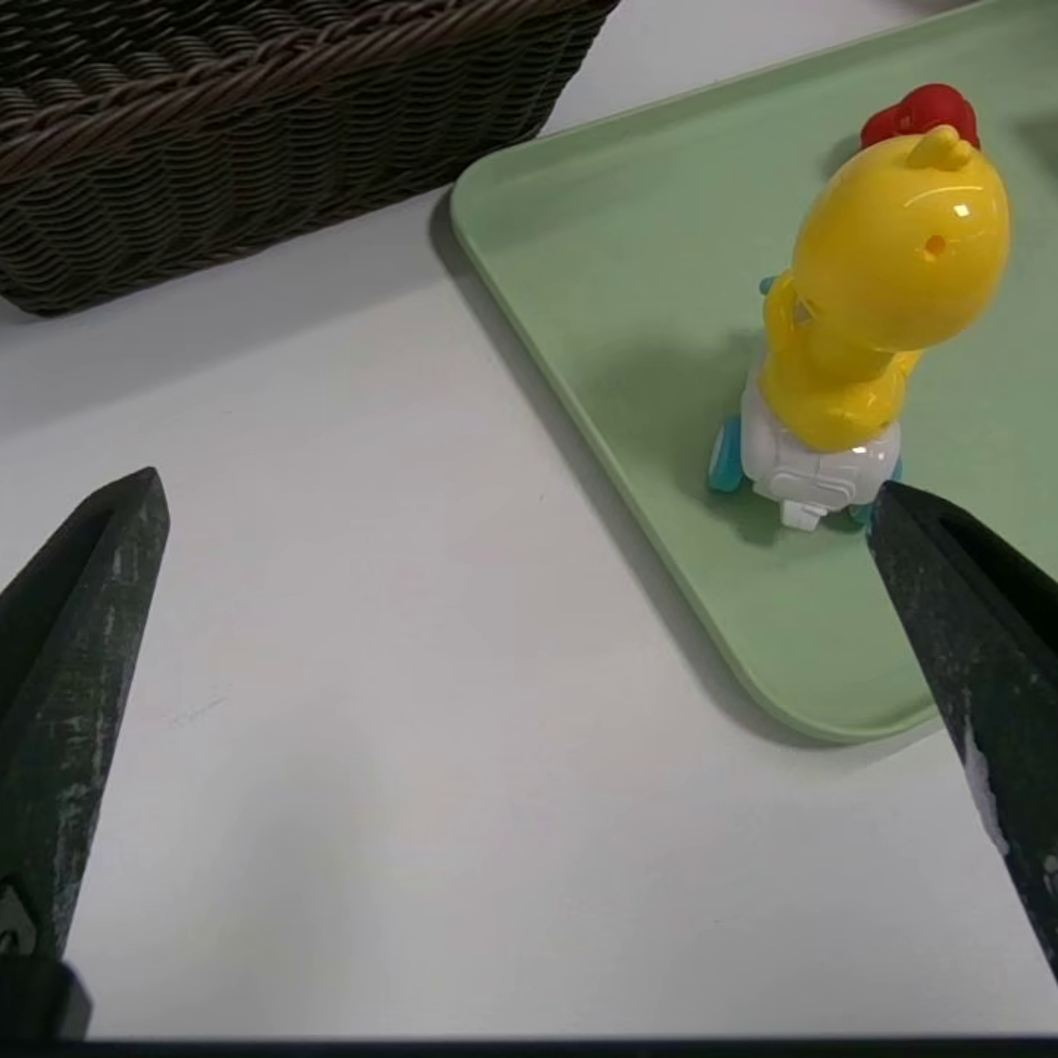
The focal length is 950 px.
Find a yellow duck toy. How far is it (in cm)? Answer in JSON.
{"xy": [885, 288], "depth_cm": 23.2}
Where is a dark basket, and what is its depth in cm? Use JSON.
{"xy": [100, 141], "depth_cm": 27.2}
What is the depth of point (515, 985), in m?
0.246
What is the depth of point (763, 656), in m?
0.288
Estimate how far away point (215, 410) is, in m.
0.339
